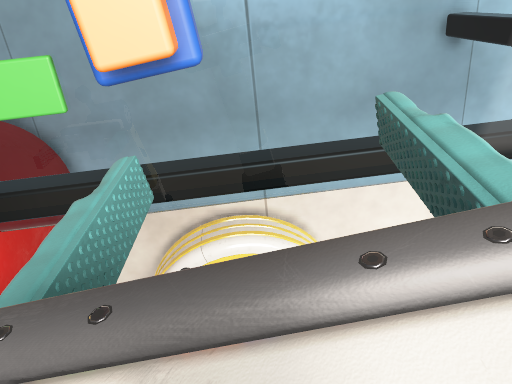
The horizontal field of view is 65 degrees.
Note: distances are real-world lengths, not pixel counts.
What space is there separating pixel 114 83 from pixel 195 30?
7.9 cm

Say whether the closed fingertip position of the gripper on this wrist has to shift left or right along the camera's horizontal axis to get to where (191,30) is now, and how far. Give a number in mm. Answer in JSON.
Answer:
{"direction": "left", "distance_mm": 51}

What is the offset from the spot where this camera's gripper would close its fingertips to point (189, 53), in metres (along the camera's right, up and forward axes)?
(-0.054, 0.091, 0.133)

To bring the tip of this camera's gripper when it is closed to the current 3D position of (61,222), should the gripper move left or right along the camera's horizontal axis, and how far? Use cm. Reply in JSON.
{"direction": "left", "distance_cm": 6.9}

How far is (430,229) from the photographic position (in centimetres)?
7.1

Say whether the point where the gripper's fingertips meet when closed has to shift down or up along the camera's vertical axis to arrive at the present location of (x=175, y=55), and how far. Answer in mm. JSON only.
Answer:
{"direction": "up", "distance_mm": 89}

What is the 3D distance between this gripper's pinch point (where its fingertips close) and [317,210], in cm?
109.8

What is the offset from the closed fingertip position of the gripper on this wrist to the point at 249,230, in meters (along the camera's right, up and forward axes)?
(-0.019, -0.126, 0.919)

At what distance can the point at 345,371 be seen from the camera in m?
0.05

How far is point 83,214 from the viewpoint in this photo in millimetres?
140

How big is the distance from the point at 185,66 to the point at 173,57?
1.2cm

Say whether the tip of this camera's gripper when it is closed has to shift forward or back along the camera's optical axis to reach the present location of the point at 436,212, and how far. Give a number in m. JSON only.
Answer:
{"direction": "back", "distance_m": 0.062}

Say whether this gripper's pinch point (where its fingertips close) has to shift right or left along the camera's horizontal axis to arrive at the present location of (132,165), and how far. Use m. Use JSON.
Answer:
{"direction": "left", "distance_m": 0.056}

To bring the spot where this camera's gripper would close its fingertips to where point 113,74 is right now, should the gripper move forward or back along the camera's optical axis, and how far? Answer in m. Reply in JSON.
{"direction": "forward", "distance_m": 0.135}

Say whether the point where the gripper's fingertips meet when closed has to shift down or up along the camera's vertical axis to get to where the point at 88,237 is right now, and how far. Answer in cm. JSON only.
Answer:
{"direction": "down", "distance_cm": 3.5}

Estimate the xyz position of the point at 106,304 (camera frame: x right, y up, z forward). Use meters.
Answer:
(-0.029, -0.021, 0.076)

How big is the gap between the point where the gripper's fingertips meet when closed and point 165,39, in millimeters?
143

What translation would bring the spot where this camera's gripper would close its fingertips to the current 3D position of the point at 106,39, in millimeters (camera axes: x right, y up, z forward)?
(-104, 86, 90)

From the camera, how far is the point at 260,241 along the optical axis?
1.07 meters
